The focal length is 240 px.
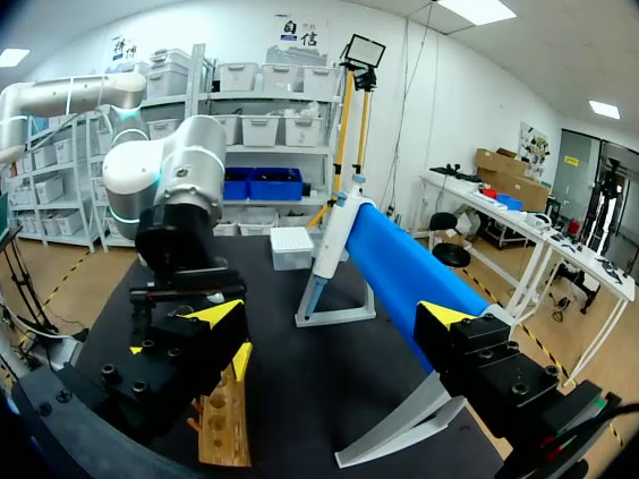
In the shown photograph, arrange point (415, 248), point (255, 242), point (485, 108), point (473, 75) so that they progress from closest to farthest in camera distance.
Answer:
point (415, 248) < point (255, 242) < point (473, 75) < point (485, 108)

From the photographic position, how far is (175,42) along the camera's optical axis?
143.6 centimetres

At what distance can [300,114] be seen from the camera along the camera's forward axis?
1476 millimetres

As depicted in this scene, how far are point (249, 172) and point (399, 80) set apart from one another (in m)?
1.851

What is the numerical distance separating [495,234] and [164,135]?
3793 millimetres

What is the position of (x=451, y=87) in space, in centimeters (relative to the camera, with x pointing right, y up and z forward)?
(161.0, 183.8, 216.2)

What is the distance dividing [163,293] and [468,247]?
2426 mm

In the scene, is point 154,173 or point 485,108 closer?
point 154,173

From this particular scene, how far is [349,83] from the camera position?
56.57 inches

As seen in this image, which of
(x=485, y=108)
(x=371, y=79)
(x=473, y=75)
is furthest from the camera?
(x=485, y=108)

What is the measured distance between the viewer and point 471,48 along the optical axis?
189.4 cm

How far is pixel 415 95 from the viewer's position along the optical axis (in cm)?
216.1

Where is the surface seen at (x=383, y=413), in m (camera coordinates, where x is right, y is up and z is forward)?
(0.090, -0.266, 0.280)

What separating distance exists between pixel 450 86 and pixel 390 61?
0.885 metres

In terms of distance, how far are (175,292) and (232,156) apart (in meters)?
2.239

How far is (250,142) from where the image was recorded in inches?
62.87

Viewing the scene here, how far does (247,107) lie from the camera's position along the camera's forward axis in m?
1.874

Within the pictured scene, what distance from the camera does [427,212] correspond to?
9.149ft

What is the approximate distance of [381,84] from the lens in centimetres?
205.0

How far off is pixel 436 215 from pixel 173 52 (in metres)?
2.456

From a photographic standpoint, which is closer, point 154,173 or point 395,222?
point 154,173

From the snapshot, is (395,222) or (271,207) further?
(395,222)

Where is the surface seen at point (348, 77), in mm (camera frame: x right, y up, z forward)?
(194, 1148, 1412)
